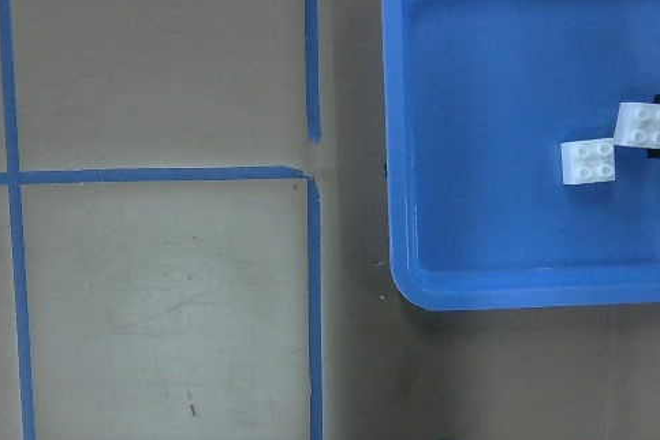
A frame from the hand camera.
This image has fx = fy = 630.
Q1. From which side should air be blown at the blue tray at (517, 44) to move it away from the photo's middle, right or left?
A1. Left

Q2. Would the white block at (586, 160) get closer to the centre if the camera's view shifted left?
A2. No

